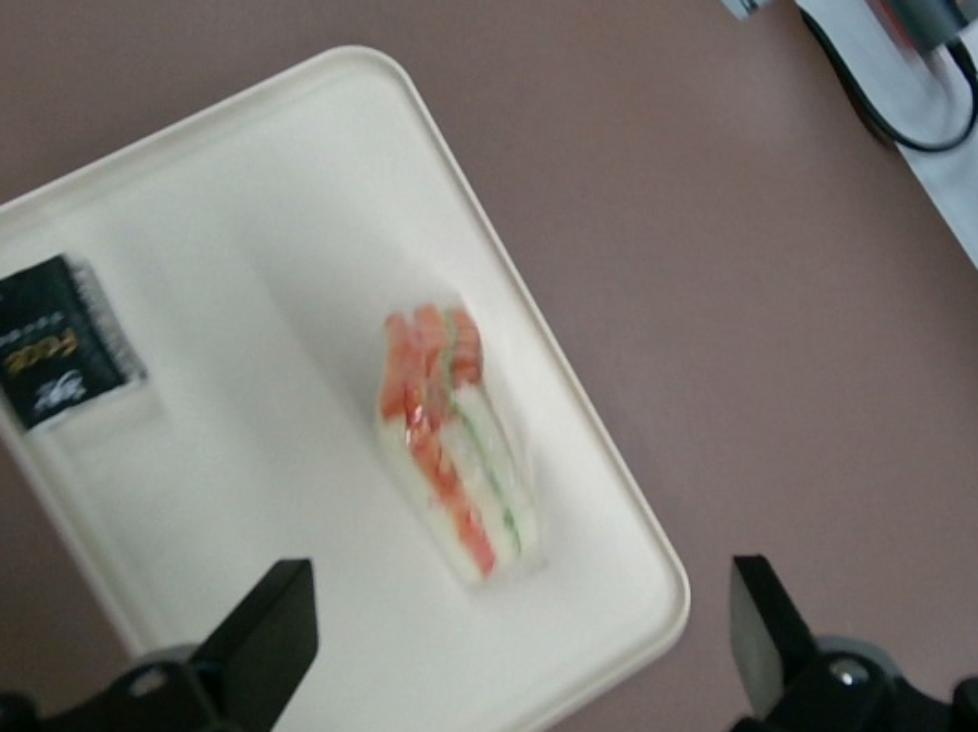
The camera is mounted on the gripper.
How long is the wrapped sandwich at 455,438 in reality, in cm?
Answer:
15.3 cm.
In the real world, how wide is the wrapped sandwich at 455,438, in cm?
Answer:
6.2 cm.
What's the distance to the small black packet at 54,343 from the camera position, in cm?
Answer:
34.4 cm.
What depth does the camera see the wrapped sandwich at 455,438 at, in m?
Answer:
0.360 m.
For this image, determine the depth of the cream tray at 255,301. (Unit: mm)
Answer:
380 mm.
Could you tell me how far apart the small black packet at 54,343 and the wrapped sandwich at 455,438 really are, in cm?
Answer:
20.2 cm.
